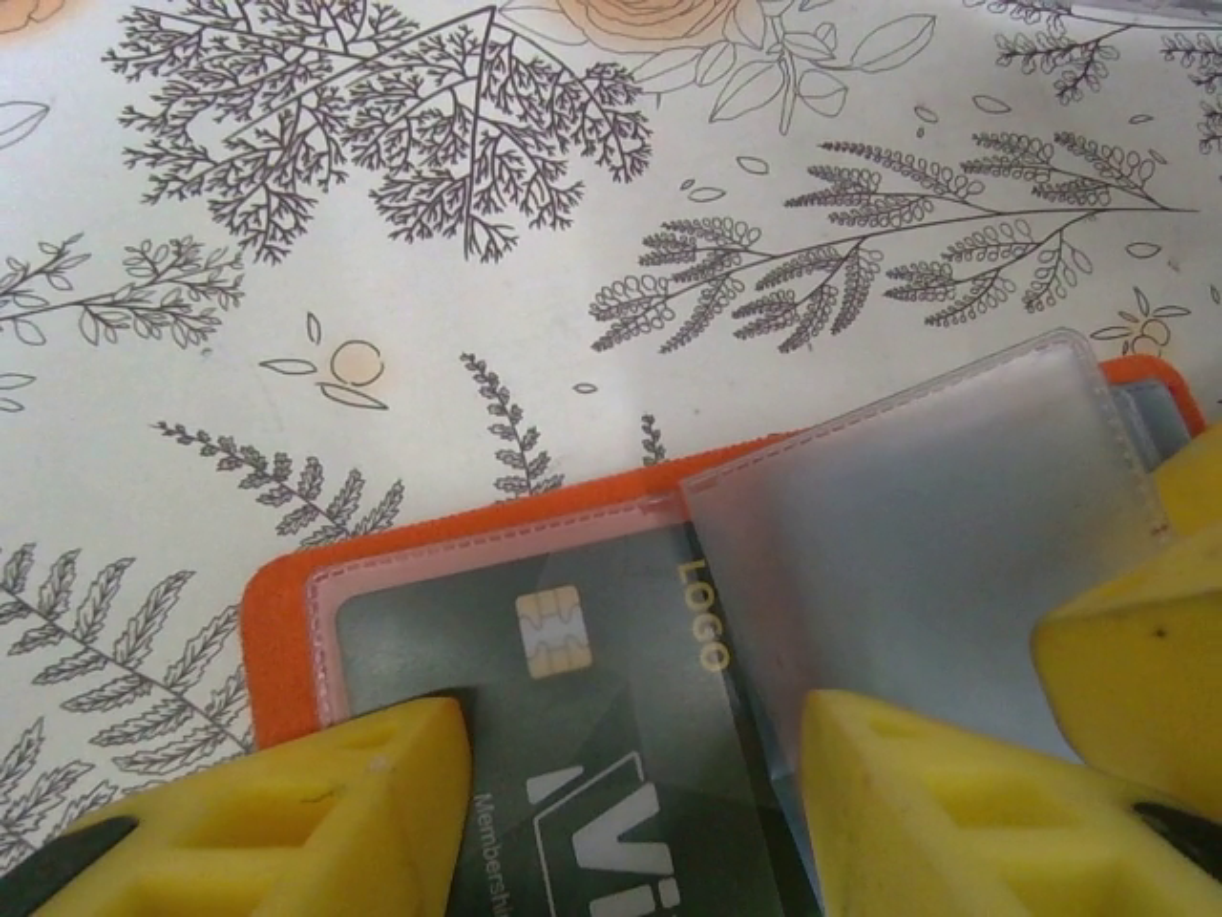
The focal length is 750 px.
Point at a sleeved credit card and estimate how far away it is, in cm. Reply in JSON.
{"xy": [573, 669], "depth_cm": 9.9}
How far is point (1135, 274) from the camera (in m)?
0.128
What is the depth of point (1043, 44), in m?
0.138
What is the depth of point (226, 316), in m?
0.109
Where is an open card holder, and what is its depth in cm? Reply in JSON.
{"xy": [277, 640], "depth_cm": 9.7}
